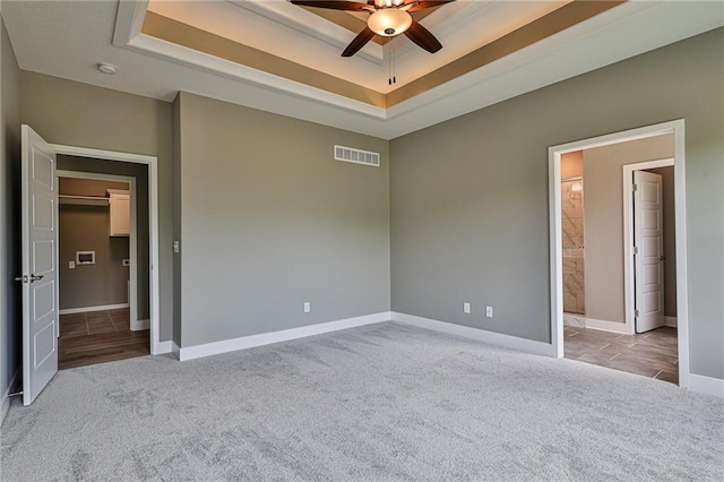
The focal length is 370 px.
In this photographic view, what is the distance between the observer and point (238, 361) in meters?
3.83

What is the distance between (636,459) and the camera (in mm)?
2053

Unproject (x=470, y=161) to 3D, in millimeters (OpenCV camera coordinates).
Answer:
(1386, -1023, 4688)

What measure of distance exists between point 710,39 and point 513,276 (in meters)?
2.62

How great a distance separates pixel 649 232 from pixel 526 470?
4636mm

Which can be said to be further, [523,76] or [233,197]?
[233,197]

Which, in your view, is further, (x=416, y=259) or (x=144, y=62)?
(x=416, y=259)

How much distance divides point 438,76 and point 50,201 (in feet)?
13.7

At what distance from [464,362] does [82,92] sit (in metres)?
4.76

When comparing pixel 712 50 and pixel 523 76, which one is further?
pixel 523 76

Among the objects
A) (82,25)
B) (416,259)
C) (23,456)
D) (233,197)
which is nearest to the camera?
(23,456)

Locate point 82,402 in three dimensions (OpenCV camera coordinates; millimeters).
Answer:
(-2183, 1257, 2848)

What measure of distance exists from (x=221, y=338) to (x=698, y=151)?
4.85 m

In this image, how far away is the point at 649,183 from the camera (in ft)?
16.7

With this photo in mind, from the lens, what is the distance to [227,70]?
353 cm

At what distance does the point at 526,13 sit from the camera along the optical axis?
335 centimetres

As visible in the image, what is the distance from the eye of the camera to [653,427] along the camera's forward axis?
2.40 metres

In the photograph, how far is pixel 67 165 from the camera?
4766mm

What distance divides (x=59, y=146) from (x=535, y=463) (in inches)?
187

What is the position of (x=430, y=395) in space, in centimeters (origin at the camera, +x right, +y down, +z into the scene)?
(55, 124, 294)

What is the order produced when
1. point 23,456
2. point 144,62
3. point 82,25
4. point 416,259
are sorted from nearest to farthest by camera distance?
1. point 23,456
2. point 82,25
3. point 144,62
4. point 416,259

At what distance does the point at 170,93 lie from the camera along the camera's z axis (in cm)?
397

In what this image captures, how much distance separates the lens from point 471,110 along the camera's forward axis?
458 cm
